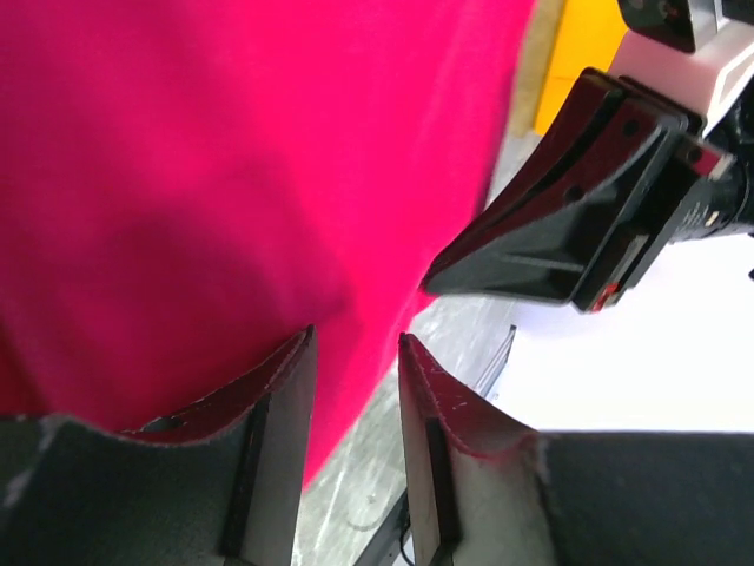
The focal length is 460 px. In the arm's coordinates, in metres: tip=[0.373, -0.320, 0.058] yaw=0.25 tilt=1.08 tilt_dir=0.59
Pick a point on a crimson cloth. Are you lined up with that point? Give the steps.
Crimson cloth: pixel (231, 173)
Where the gripper would land if it went straight down: (300, 318)
Offset right in the picture ~ -0.019 m
Offset up in the picture ~ 0.058 m
Picture right, in the arm's axes = (cos(yaw), sin(yaw)) = (cos(0.25), sin(0.25)) = (0.969, 0.247)
Picture up, in the arm's axes = (-sin(yaw), cos(yaw)) = (-0.247, 0.969)
Move = offset right * picture right + offset up * picture up = -0.019 * (0.969, 0.247) + 0.058 * (-0.247, 0.969) = (-0.033, 0.052) m
Target = tip + move = (0.373, -0.320) + (-0.033, 0.052) = (0.340, -0.268) m
Distance to move = sqrt((-0.033)**2 + 0.052**2) = 0.062 m
Lined up (within 0.02 m)? 0.062 >= 0.02, so no
